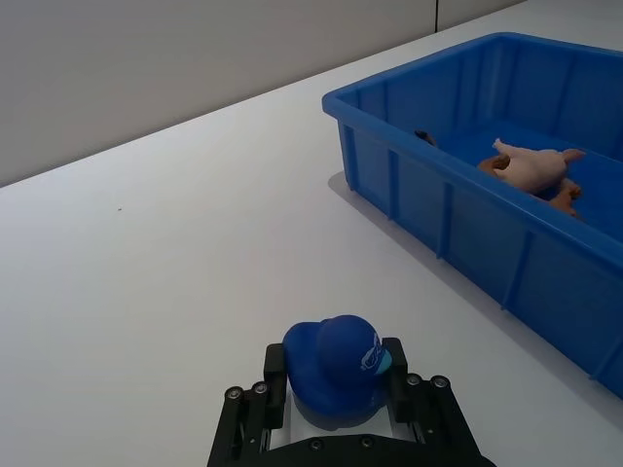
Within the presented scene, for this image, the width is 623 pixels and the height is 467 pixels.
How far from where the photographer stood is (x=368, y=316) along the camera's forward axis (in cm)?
21.1

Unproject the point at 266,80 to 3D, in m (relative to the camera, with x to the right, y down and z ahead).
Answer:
(-0.060, -0.189, 0.490)

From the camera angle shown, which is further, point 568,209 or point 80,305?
point 80,305

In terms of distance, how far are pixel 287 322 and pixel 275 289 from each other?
2.6cm

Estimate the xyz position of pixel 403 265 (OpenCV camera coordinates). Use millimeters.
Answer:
(55, 23, 235)

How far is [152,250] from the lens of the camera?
0.283 m

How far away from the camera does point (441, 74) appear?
29.9cm

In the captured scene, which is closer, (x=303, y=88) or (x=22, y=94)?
(x=22, y=94)

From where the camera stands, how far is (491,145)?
1.028 ft

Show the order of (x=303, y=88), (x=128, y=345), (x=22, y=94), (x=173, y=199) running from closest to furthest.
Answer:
(x=128, y=345) < (x=173, y=199) < (x=22, y=94) < (x=303, y=88)

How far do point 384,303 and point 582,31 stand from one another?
50.2 cm

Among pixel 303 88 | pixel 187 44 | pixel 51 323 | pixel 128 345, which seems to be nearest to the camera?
pixel 128 345

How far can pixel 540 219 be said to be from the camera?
0.146 metres

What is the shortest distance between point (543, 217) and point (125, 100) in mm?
425

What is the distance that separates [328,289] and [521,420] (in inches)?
4.50

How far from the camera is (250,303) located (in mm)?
232

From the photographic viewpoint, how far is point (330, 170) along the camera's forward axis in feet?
1.073

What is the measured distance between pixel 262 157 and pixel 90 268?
172mm

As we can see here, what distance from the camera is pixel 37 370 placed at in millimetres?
217

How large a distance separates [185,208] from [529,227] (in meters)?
0.254

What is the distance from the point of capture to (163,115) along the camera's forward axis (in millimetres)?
447

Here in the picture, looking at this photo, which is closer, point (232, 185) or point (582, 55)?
point (582, 55)

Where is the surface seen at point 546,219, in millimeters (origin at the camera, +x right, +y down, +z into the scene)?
(89, -3, 145)
